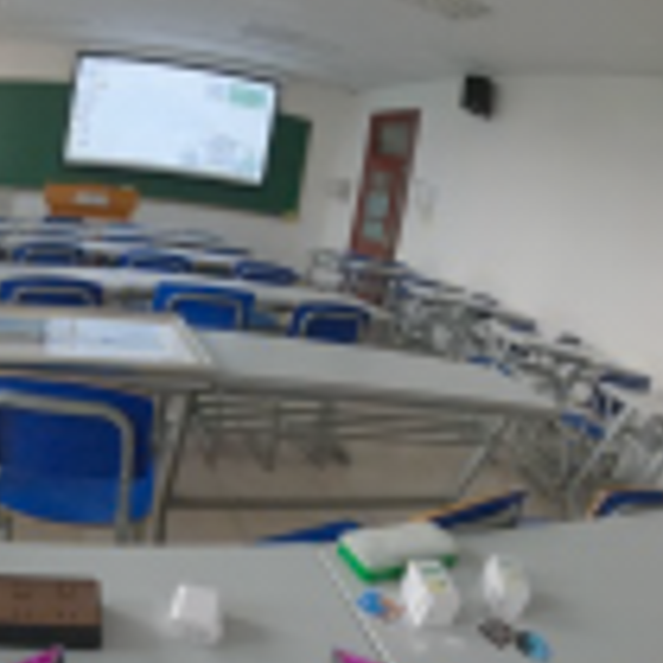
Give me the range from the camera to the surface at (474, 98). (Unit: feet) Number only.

16.9

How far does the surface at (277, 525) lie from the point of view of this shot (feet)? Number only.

6.8

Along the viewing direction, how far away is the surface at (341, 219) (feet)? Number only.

25.4

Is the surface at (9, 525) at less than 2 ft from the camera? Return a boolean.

false

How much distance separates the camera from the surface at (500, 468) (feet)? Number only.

11.1

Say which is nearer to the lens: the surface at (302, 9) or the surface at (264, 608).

surface at (264, 608)

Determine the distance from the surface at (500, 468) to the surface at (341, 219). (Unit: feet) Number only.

16.6

